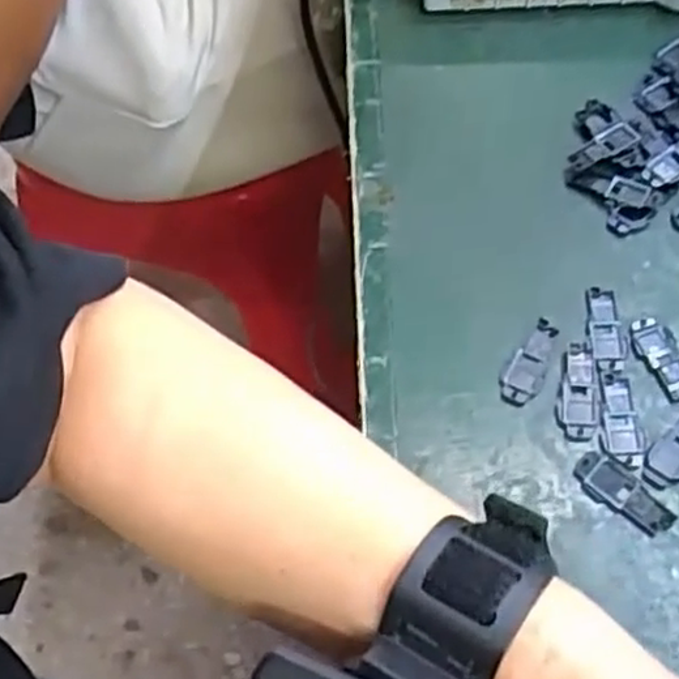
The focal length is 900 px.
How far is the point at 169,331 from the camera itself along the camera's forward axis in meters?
0.295

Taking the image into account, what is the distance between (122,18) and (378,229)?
0.307 metres

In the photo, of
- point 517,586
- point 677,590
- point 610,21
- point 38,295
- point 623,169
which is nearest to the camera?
point 517,586

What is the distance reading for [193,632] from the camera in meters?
1.009

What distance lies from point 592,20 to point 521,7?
0.118ft

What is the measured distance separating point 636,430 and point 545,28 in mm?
223

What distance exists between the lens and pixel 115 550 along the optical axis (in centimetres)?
106.0

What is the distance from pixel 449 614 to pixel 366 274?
0.602 feet

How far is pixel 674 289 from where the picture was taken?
38.1 cm

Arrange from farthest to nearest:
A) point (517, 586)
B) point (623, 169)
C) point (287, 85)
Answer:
point (287, 85), point (623, 169), point (517, 586)

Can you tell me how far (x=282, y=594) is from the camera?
0.890 ft

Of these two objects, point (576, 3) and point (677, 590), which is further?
point (576, 3)

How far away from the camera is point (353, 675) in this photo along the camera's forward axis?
24.3cm

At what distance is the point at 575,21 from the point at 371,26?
0.105m

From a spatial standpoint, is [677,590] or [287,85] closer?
[677,590]

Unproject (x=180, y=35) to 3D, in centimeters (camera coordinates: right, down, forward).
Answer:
(-10.9, -20.9, 63.8)

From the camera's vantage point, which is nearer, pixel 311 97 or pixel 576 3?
pixel 576 3

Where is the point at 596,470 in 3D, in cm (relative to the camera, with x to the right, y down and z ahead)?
(9.9, 5.1, 34.1)

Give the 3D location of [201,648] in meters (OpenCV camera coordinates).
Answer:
(-0.155, 0.349, 1.001)

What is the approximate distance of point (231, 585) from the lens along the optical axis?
0.281m

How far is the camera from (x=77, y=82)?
638 mm

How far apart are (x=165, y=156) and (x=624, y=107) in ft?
1.281

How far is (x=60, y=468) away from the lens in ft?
0.965
